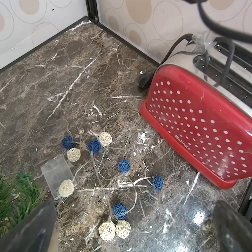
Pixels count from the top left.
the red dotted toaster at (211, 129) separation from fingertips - 0.221 m.
